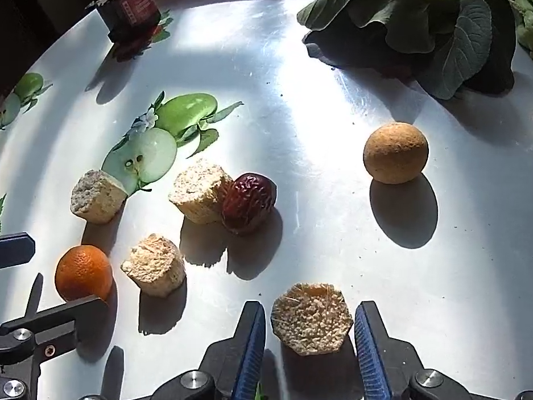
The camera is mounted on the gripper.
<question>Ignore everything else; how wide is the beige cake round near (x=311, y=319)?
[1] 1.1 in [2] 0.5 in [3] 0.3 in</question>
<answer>1</answer>
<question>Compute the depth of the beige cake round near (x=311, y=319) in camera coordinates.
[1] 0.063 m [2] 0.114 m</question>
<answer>2</answer>
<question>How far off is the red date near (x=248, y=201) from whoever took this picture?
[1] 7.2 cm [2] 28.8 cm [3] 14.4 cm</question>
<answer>3</answer>
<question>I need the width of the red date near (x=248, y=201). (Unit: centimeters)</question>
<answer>1.9 cm</answer>
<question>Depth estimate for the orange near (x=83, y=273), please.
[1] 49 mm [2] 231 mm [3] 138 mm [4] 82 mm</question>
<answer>3</answer>
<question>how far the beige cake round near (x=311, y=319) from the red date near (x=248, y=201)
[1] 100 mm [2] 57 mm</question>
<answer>2</answer>
